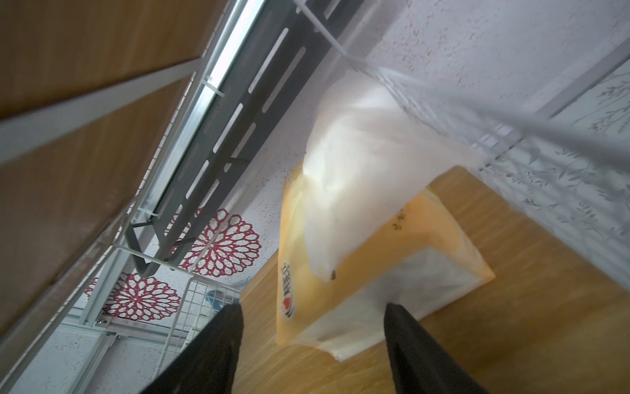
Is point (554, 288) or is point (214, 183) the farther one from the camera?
point (214, 183)

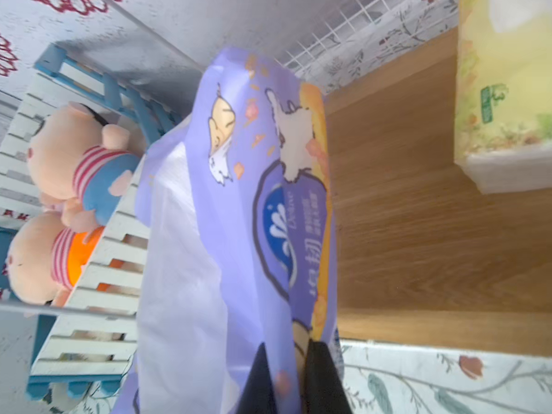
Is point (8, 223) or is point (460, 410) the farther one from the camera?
point (8, 223)

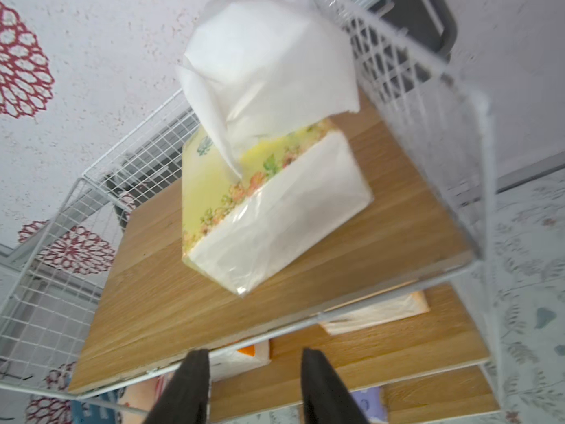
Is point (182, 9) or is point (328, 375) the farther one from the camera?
point (182, 9)

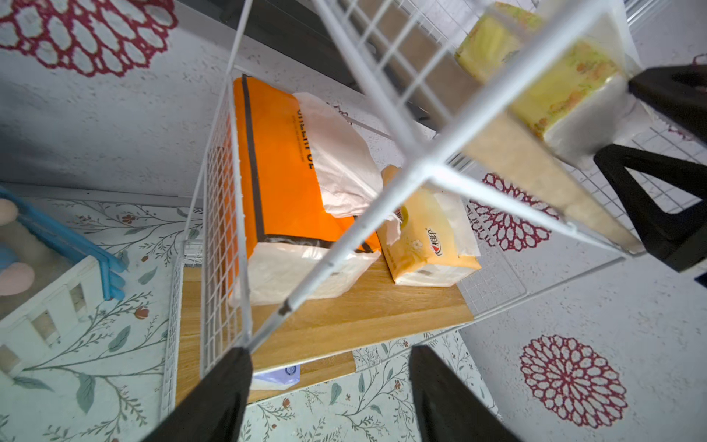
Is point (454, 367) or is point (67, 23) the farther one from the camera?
point (454, 367)

